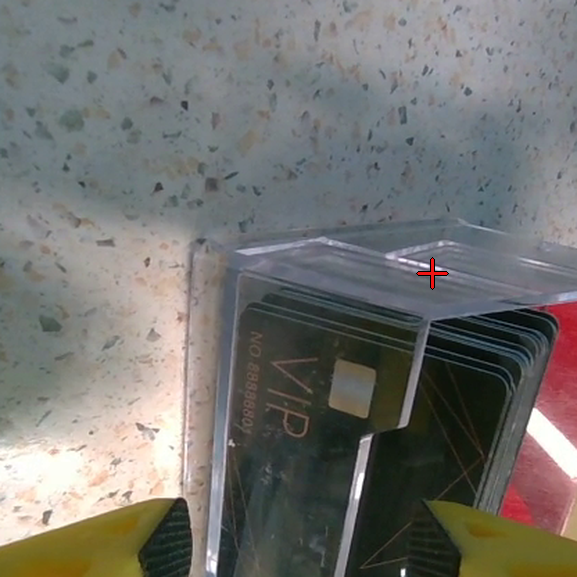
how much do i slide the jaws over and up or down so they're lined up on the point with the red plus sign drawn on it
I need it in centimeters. Right: 2.8cm; up: 3.0cm.
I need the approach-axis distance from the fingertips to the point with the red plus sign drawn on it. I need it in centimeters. Approximately 4.3cm.
